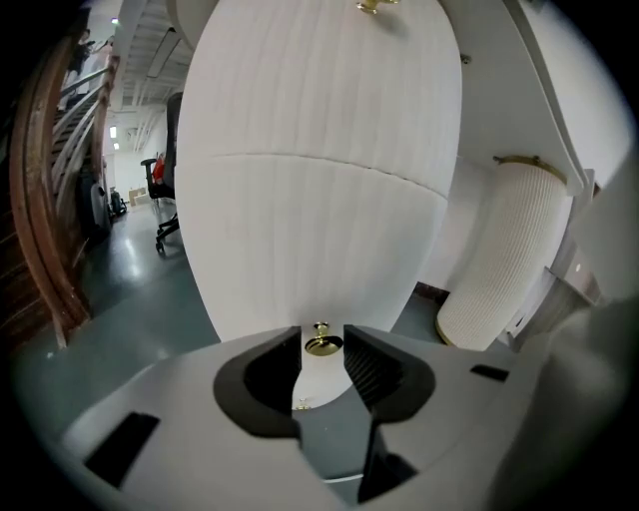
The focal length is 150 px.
Q1. Let me know whether the surface at (191, 305) is farther from the camera than 200 mm. Answer yes or no.
A1. yes

Q2. How far does the camera sit from the surface at (404, 323), in millimeters? Number only.
A2. 537

Q3. What's the distance to the surface at (203, 324) from the camera position, in millimeters? Number only.
A3. 425

Q4. What's the depth to the surface at (410, 296), in millimeters? Number only.
A4. 690

Q5. Give the depth of the surface at (454, 233) relative to the camera. Give it in millimeters. Number only.
A5. 536

Q6. How far is the surface at (426, 317) from where the picture was taken, in millimeters? Number only.
A6. 567

Q7. Give me the direct distance from the surface at (191, 305) to the surface at (203, 324). Give it in millimeters. Number only.
A7. 127

